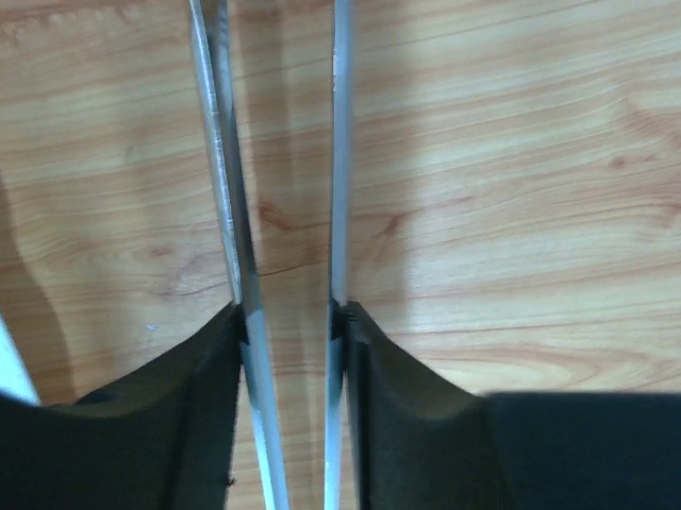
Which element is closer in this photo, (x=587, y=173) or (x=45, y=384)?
(x=587, y=173)

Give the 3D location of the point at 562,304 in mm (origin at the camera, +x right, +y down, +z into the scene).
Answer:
(71, 16, 152)

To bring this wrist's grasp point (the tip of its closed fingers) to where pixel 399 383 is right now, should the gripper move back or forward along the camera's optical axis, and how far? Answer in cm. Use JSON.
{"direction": "back", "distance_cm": 6.6}

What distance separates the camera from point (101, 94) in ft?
0.417

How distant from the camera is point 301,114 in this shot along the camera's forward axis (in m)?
0.130

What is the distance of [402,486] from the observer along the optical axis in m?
0.062

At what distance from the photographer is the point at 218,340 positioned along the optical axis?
10.6 centimetres

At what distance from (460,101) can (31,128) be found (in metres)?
0.126

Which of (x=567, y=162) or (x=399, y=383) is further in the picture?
(x=567, y=162)

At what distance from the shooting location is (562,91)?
0.129 meters

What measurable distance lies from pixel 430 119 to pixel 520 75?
2.6 centimetres

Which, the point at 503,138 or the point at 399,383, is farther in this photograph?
the point at 503,138

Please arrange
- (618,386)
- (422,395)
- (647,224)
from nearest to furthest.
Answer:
(422,395) → (647,224) → (618,386)

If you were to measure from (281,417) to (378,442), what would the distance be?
102mm

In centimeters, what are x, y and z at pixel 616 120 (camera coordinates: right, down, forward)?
(7.7, -3.8, 13.2)

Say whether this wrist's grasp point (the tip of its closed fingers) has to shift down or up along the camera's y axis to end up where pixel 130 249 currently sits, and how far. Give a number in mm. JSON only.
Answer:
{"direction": "up", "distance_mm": 21}

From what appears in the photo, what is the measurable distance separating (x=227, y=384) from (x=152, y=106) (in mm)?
81

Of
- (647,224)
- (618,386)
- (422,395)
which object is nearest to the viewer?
(422,395)

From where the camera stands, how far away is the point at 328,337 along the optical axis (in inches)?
5.97

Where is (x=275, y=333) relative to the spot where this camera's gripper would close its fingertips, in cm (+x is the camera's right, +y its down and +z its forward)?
(-0.8, 0.8, 0.7)

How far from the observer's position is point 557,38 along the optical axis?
12.4 centimetres

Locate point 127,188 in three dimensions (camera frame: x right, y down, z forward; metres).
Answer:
(-0.066, -0.020, 0.137)

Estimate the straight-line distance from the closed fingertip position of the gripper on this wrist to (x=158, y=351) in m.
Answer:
0.053

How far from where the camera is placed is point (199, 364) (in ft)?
0.296

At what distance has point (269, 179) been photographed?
0.448ft

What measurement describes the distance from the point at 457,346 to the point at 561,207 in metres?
0.055

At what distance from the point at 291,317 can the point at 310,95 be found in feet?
0.232
